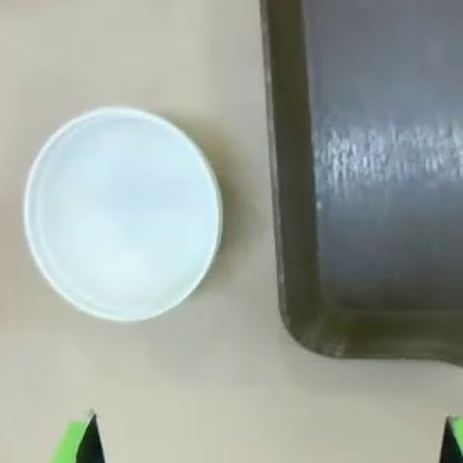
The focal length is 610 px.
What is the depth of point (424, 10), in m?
0.303
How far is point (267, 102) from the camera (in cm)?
30.6
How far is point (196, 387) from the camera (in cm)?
37.3
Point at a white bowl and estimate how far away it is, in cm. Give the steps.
Location: (124, 205)
Edge pixels: (122, 108), (122, 320)
Span in the image = 320 - 108 = 212 px
True span ≈ 11.4 cm
Depth = focal length × true span / span in the image = 610 × 11.4 / 212 = 32.8 cm
